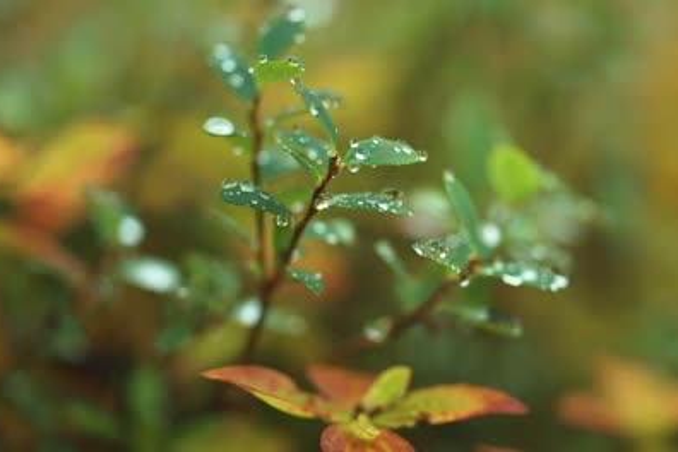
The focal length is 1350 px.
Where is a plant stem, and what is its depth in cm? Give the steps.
Location: (286, 259)
Edges: (243, 362), (336, 153)
Size in pixels = √((336 - 243)² + (362 - 153)²) = 229 px
Actual size ≈ 5.0 cm
Depth = focal length × actual size / size in pixels = 1350 × 5.0 / 229 = 29.5 cm
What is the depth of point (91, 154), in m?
0.379
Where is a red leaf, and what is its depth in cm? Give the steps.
Location: (447, 406)
Edges: (374, 418), (521, 403)
Size in pixels = √((521 - 374)² + (418 - 403)²) = 148 px
Actual size ≈ 3.1 cm
Depth = focal length × actual size / size in pixels = 1350 × 3.1 / 148 = 28.3 cm
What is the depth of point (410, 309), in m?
0.308
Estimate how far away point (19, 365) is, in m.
0.354
